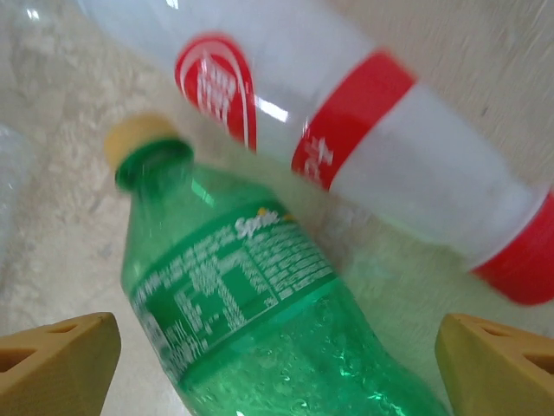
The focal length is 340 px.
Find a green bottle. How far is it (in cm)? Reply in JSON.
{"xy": [260, 303], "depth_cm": 8.1}
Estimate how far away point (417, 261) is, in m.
0.120
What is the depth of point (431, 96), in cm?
9.2
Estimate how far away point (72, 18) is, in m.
0.212
